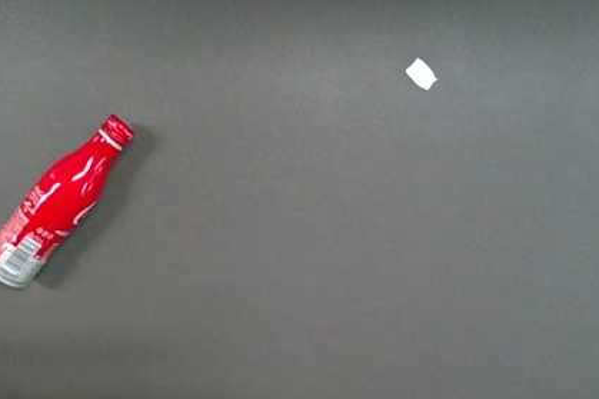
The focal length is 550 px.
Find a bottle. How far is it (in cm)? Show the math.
Position in the image: (65, 195)
Endpoints: (37, 181), (82, 219)
Span in the image = √((82 − 37)² + (219 − 181)²) = 59 px
True span ≈ 5.2 cm
Distance from the camera = focal length × true span / span in the image = 550 × 5.2 / 59 = 48.5 cm
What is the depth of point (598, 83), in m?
0.537
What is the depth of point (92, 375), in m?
0.578
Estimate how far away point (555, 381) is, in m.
0.586
